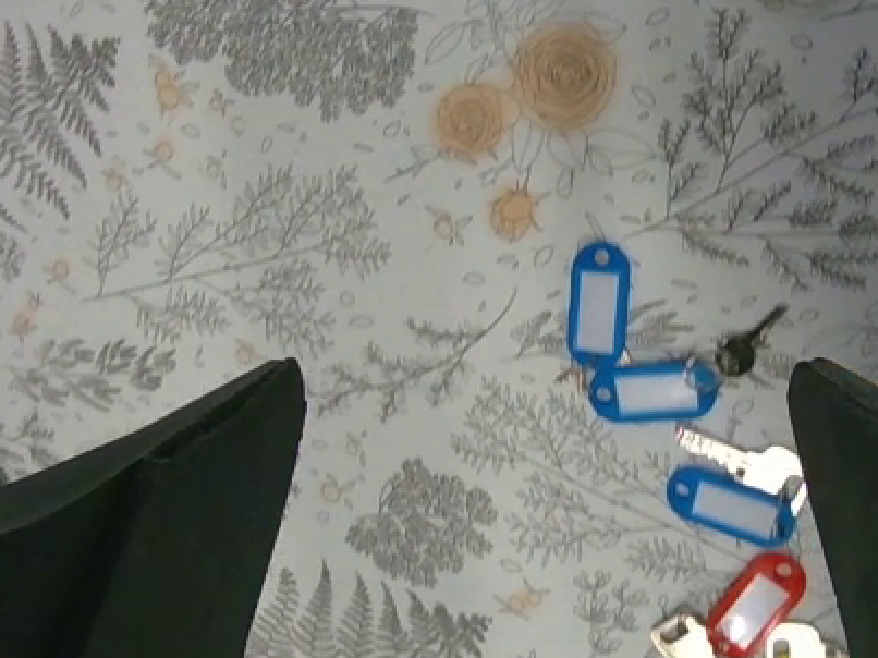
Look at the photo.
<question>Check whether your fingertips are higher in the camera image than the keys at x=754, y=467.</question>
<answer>Yes.</answer>
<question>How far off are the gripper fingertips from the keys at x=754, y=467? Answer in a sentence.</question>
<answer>Measured at the fingertips, my distance to the keys at x=754, y=467 is 192 mm.</answer>
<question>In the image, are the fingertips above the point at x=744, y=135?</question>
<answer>No.</answer>
